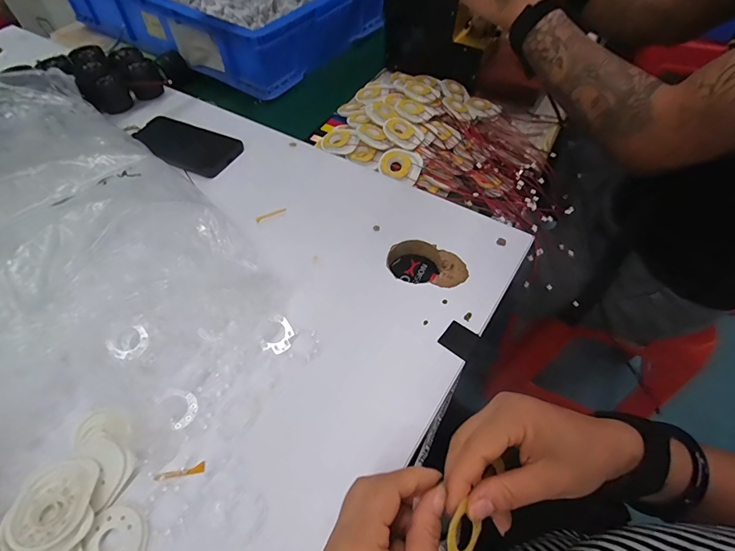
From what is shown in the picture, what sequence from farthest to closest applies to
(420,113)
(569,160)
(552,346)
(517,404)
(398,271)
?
(552,346) → (569,160) → (420,113) → (398,271) → (517,404)

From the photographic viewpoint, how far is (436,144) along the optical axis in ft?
1.87

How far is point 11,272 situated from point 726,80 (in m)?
0.68

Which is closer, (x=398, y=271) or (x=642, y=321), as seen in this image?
(x=398, y=271)

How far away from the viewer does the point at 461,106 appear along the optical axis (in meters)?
0.63

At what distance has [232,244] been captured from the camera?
411 mm

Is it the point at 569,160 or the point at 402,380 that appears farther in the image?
the point at 569,160

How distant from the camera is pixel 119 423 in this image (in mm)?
318

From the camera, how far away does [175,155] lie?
535 mm

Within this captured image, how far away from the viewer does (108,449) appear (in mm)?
306

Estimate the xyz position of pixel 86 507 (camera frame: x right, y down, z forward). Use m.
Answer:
(-0.202, 0.166, 0.279)

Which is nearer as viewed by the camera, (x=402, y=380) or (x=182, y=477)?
(x=182, y=477)

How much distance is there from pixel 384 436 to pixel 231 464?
12.7 cm

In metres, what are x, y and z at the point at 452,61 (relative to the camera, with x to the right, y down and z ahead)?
(0.147, -0.371, 0.672)

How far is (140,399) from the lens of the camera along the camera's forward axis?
32.8cm

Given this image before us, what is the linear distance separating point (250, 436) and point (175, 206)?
0.23 m

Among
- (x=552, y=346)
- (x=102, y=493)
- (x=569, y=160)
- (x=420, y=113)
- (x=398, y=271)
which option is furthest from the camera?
(x=552, y=346)

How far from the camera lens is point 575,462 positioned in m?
0.25

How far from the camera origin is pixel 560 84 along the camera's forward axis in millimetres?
488

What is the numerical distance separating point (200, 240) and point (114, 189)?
94mm

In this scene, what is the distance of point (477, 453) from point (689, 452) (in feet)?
0.57

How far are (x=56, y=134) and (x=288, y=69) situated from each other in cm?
39.2

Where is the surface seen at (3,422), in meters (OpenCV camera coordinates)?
(-0.288, 0.116, 0.307)
